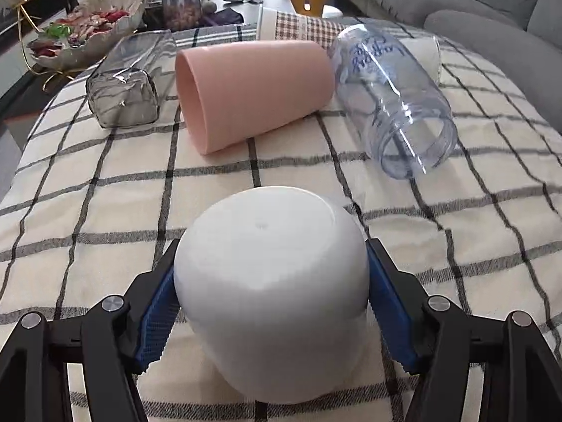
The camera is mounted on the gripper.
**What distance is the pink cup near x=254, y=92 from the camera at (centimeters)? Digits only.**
18.9

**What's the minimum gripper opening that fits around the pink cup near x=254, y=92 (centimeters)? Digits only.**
6.5

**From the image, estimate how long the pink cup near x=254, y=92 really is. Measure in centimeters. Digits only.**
12.1

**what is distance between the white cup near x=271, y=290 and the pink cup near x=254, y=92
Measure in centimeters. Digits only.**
14.0

